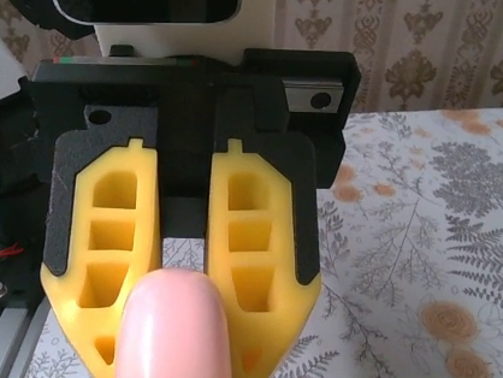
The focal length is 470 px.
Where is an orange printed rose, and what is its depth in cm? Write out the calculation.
Pixel: (450, 323)
Endpoints: (421, 322), (475, 322)
Size in the image = 475 - 421 = 54 px
Physical size ≈ 4.0 cm
Distance = focal length · physical size / size in the image = 470 · 4.0 / 54 = 34.8 cm
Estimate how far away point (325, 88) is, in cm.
13.9
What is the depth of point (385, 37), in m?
0.634
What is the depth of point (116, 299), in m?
0.115
